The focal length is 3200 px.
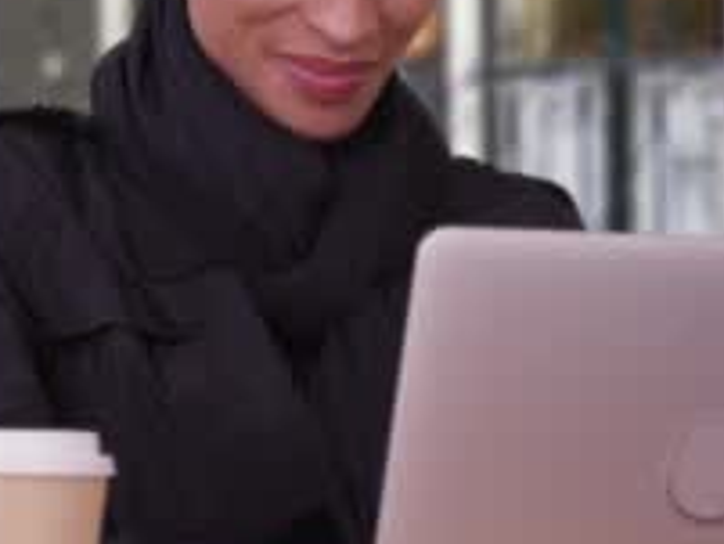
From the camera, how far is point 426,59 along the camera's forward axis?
25.5 ft

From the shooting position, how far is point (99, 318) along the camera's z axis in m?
1.74

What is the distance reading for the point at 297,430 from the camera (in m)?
1.77

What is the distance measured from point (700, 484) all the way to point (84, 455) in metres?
0.28

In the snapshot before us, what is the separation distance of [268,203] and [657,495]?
449 millimetres

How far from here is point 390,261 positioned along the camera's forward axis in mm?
1829

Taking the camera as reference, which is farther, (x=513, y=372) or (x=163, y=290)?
(x=163, y=290)

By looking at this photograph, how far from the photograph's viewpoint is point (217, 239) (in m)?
1.78

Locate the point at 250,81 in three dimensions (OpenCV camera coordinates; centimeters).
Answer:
(-6, -11, 177)

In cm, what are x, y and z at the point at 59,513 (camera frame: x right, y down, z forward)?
(-14, 11, 144)

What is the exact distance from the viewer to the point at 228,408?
176cm

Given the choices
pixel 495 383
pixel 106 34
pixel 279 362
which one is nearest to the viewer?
pixel 495 383

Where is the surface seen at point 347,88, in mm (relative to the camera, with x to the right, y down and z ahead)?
(-8, -101, 1757)

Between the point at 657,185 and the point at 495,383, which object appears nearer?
the point at 495,383

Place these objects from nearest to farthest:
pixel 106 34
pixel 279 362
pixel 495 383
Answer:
pixel 495 383 → pixel 279 362 → pixel 106 34

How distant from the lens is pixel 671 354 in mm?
1376

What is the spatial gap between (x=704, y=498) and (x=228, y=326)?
0.43 meters

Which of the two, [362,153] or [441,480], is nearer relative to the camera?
[441,480]

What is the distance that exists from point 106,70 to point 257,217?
15 cm

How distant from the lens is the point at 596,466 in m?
1.38

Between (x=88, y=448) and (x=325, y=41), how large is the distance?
1.18 feet

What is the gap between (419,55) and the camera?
779 centimetres

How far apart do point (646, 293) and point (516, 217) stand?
583 millimetres
